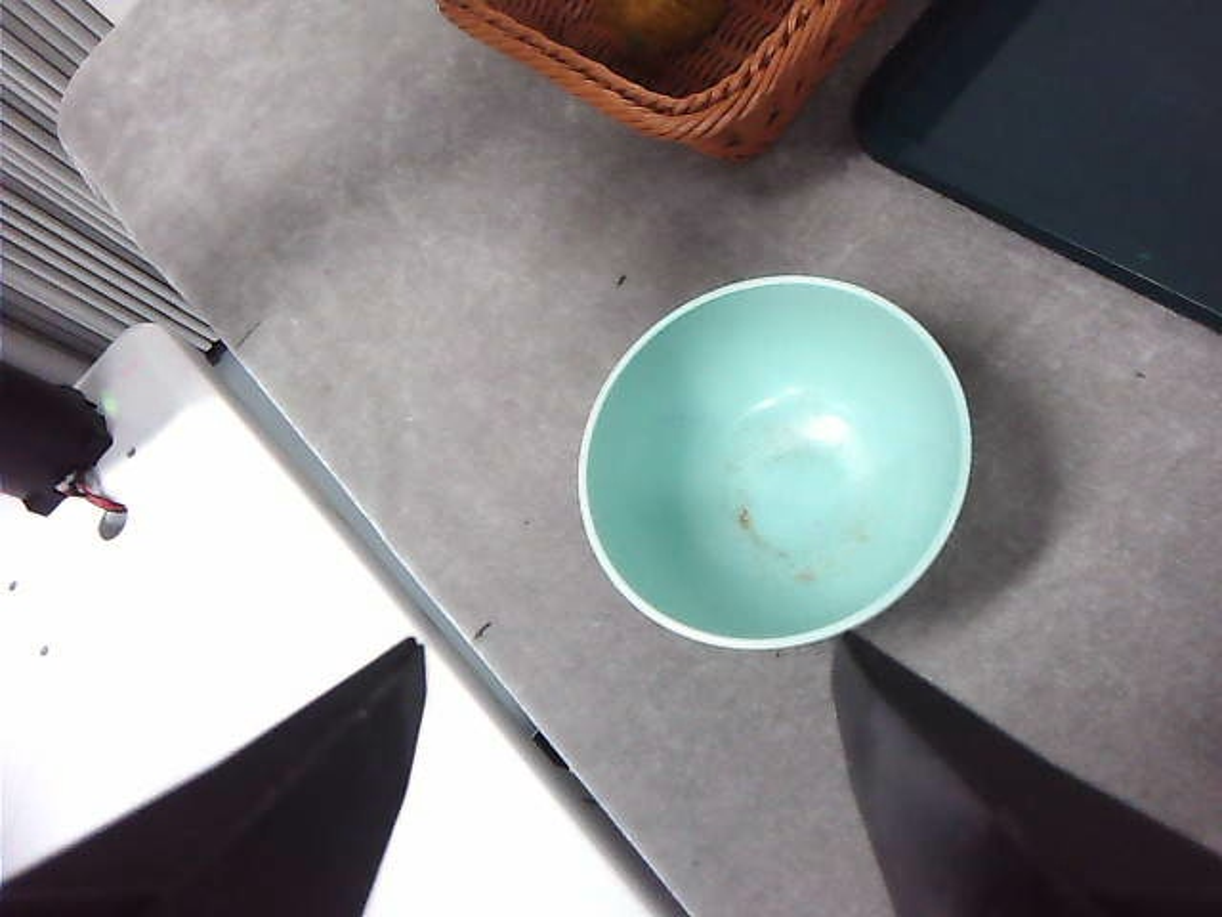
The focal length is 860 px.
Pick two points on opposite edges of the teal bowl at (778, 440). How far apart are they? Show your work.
Actual span: about 11.9 cm
Edges: (581, 463), (969, 463)
Span in the image = 969 - 581 = 388 px
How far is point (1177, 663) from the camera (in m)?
0.249
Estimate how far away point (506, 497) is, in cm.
35.7
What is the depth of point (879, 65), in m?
0.358
